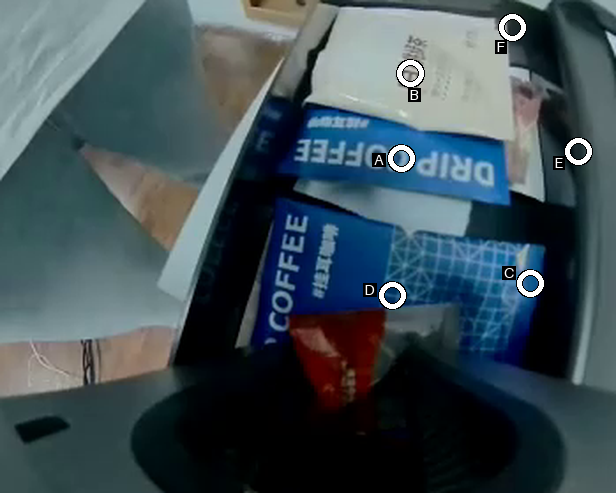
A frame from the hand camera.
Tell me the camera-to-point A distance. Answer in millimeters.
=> 103mm.
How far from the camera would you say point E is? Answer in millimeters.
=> 66mm.
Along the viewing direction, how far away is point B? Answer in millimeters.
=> 104mm.
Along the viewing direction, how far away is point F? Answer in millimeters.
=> 95mm.
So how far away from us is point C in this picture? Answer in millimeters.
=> 97mm.
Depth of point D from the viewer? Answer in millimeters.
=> 110mm.
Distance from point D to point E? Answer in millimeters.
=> 96mm.
